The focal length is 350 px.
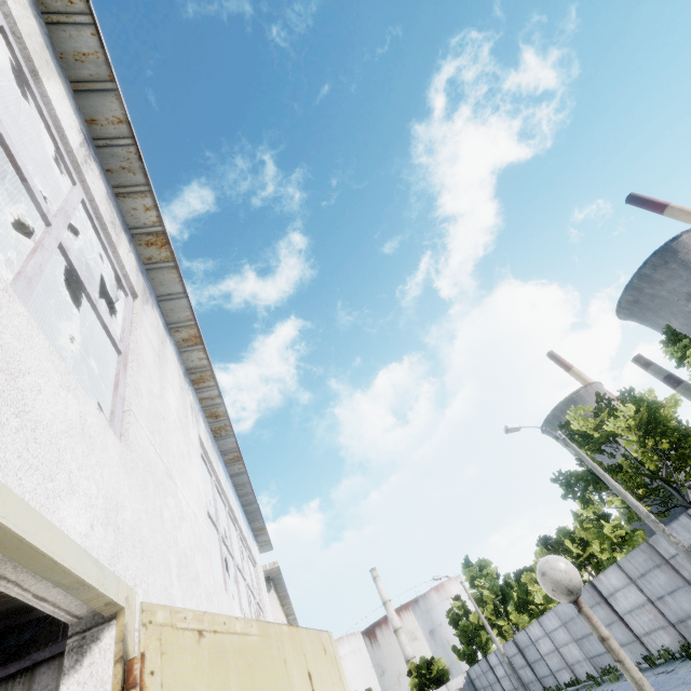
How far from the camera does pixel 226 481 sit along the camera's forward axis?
23.4 feet

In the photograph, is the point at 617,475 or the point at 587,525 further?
the point at 587,525

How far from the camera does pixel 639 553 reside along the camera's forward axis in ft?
55.5

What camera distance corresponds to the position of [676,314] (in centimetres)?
7594

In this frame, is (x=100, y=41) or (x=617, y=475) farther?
(x=617, y=475)

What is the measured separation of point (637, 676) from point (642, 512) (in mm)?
17279

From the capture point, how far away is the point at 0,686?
804 centimetres

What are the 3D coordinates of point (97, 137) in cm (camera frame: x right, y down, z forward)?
(-259, -218, 362)

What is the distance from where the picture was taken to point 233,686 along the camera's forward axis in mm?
1954

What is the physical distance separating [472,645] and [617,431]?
135 feet

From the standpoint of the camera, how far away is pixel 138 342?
331 cm

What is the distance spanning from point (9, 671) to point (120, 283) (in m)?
11.0

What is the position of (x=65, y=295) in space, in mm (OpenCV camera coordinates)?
(-3637, -652, 4484)

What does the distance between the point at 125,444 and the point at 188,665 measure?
1337mm

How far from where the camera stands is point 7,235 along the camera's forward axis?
3.91 m

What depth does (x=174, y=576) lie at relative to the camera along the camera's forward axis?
2.58m

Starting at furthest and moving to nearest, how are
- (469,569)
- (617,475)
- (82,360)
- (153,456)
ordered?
(469,569)
(617,475)
(82,360)
(153,456)

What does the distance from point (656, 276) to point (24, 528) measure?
347 feet

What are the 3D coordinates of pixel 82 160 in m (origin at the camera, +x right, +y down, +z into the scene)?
(-2.33, -1.64, 3.07)

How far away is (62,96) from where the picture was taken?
9.73 feet

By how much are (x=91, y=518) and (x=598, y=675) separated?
32.6 m

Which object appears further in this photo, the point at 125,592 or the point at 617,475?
the point at 617,475

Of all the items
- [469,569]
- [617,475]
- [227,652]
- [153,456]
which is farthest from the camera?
[469,569]
